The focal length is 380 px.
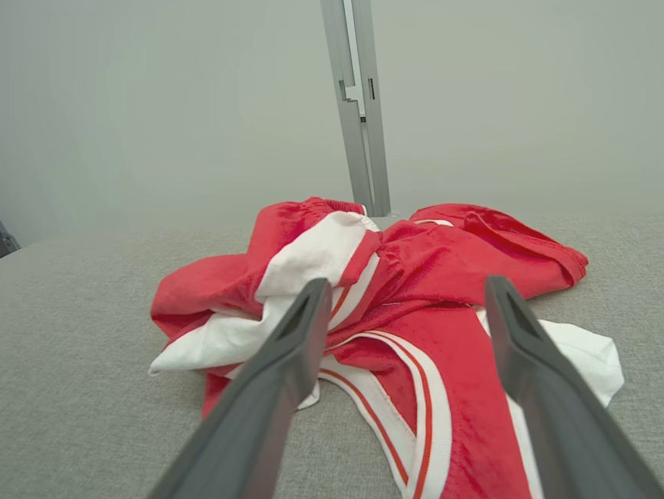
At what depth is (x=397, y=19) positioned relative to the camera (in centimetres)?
62.5

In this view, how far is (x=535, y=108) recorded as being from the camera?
2.036ft

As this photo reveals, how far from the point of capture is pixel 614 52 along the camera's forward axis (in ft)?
1.795

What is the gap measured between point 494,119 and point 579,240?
0.374 metres

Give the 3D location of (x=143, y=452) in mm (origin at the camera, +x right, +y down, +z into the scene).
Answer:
(-112, 122, 244)

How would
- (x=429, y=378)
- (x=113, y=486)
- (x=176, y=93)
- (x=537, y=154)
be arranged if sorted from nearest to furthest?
(x=429, y=378), (x=113, y=486), (x=537, y=154), (x=176, y=93)

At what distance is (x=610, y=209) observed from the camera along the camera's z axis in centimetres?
65.9

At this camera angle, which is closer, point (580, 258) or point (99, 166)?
point (580, 258)

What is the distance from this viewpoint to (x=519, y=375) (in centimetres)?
7.7

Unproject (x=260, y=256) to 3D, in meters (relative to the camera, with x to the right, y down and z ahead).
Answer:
(-0.043, 0.005, 0.246)

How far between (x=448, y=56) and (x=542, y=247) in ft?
1.527

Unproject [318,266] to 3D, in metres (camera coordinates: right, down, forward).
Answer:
(-0.007, 0.010, 0.214)

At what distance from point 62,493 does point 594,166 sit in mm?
802

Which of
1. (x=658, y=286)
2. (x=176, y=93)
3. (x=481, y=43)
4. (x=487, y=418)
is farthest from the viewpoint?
(x=176, y=93)

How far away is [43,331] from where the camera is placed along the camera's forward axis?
378 millimetres

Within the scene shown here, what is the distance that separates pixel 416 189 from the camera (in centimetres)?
75.8

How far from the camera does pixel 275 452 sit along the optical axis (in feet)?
0.237

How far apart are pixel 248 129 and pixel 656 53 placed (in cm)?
72.9

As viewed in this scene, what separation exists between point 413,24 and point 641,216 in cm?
46.1

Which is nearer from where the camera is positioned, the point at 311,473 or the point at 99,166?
the point at 311,473

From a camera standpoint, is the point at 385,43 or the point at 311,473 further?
the point at 385,43

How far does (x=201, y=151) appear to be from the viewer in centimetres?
85.2

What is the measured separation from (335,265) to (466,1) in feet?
1.908
